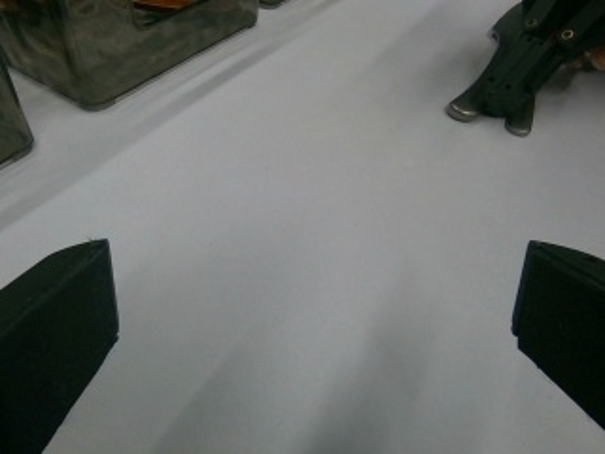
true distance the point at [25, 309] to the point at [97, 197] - 120 mm
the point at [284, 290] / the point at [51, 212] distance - 100 mm
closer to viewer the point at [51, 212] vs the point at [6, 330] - the point at [6, 330]
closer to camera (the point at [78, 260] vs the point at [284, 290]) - the point at [78, 260]
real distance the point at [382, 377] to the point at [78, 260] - 103 mm
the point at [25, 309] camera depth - 60 mm
